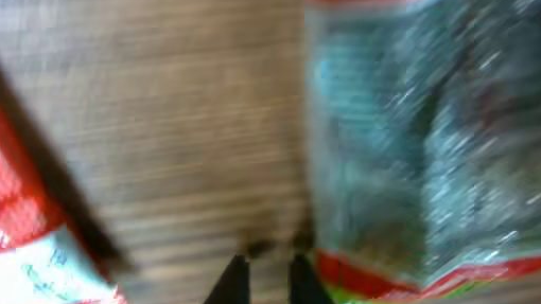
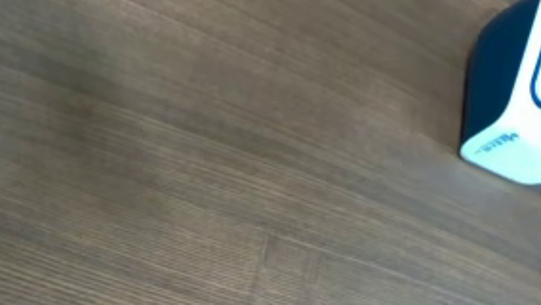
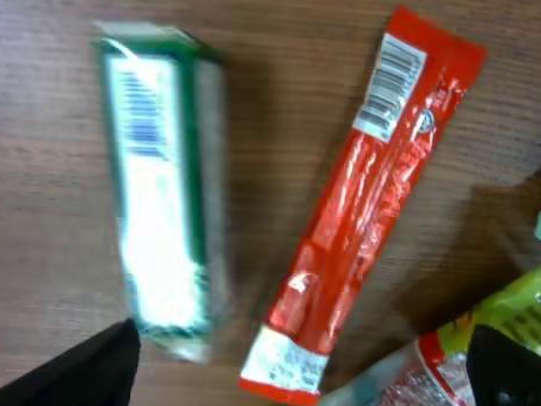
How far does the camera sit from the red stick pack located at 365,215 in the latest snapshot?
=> About 0.133m
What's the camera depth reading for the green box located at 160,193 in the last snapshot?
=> About 0.110m
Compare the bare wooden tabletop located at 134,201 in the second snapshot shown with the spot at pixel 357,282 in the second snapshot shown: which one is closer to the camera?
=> The bare wooden tabletop located at 134,201 in the second snapshot shown
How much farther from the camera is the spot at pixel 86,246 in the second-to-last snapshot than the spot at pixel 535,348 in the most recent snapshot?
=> 0.208m
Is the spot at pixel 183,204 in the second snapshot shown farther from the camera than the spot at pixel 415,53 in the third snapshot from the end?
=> Yes
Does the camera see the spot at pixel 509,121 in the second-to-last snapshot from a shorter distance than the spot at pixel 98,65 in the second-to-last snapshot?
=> No
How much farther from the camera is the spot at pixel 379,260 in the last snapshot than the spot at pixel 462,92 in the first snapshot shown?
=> 0.076m
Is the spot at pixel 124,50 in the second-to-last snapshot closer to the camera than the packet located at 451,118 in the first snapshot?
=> No
